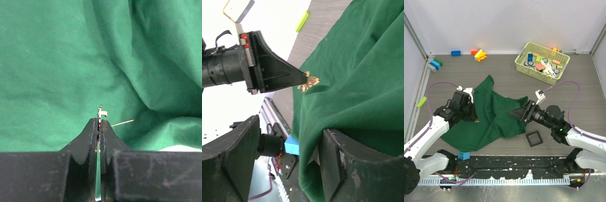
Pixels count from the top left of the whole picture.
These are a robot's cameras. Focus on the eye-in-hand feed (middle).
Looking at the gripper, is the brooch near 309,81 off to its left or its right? right
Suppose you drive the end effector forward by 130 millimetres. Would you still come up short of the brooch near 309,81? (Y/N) Y
